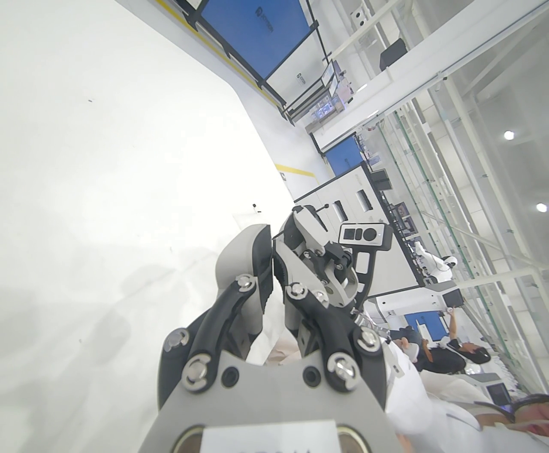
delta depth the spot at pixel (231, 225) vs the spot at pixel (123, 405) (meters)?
0.173
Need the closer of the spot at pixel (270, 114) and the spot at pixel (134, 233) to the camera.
spot at pixel (134, 233)
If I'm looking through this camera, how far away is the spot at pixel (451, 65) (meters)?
2.517
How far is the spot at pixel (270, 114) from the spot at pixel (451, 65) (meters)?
2.550
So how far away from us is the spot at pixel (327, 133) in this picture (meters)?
3.889
